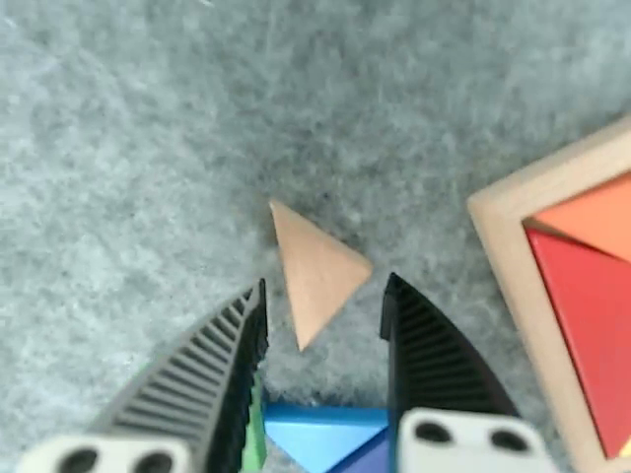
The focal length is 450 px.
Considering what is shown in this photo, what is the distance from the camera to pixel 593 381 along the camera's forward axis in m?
0.14

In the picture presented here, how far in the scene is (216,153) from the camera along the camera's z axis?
0.12 meters

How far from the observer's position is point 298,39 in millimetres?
108

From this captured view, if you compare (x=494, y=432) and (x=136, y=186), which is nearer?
(x=494, y=432)

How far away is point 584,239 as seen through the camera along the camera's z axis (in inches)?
4.71

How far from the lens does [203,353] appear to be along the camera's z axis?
0.309 feet

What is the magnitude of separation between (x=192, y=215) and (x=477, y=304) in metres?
0.09

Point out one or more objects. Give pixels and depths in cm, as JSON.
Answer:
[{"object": "tray", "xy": [509, 250], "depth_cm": 12.0}, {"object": "small plain-wood triangle", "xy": [315, 272], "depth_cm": 12.1}]

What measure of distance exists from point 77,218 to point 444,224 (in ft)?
0.34

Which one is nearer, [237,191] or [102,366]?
[237,191]

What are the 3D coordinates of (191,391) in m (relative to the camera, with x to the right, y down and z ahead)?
(-0.021, 0.030, 0.085)

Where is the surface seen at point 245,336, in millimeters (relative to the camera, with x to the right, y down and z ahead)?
(-14, 24, 101)

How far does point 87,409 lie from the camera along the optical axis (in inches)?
6.01

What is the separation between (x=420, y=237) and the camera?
12.6 cm

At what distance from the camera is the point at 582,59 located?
0.361 ft

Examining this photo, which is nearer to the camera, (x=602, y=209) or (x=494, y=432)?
(x=494, y=432)

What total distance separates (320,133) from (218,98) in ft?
0.09

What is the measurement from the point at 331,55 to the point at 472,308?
0.08m
